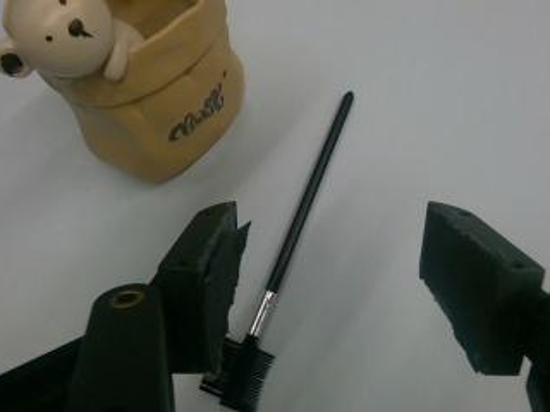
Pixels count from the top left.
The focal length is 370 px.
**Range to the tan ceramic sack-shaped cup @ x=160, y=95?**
5.8 inches

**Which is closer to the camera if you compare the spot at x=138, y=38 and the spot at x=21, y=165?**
The spot at x=138, y=38

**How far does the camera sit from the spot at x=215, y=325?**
3.1 inches

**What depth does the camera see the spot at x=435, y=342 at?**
6.3 inches

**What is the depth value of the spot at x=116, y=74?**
4.9 inches

